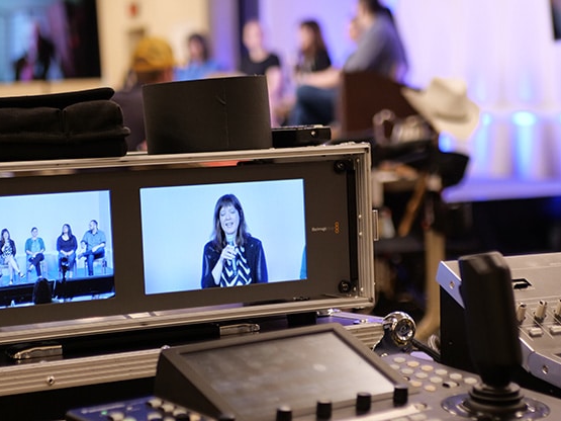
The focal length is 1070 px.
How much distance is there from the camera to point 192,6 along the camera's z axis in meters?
11.5

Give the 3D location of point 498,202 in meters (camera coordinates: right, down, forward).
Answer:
(1.26, -0.04, 6.12)

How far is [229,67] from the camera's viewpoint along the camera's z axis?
11649 millimetres

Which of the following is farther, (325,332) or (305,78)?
(305,78)

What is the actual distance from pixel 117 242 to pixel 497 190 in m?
5.25

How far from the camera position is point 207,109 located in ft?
4.89

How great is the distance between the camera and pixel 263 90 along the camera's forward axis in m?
1.55

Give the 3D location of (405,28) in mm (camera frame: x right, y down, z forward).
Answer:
(968, -1401, 8222)

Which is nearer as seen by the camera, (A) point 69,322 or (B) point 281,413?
(B) point 281,413

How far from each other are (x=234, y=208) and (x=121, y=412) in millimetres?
372

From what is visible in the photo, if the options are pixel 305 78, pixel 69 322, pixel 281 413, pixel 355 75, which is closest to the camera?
pixel 281 413

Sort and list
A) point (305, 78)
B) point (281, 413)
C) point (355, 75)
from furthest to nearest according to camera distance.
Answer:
1. point (305, 78)
2. point (355, 75)
3. point (281, 413)

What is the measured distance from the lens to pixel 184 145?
4.88ft

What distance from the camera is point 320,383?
122cm

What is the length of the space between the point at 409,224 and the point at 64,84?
6.74 metres

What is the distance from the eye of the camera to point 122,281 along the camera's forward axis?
1409 millimetres

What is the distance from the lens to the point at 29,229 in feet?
4.41

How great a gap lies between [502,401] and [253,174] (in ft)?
1.55

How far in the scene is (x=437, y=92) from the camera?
4.86 metres

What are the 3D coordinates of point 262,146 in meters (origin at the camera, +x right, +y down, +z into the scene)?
(-0.03, -0.09, 1.52)

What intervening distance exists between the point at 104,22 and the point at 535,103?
239 inches

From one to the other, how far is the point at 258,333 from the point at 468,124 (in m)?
3.58

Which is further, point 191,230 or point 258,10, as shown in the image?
point 258,10
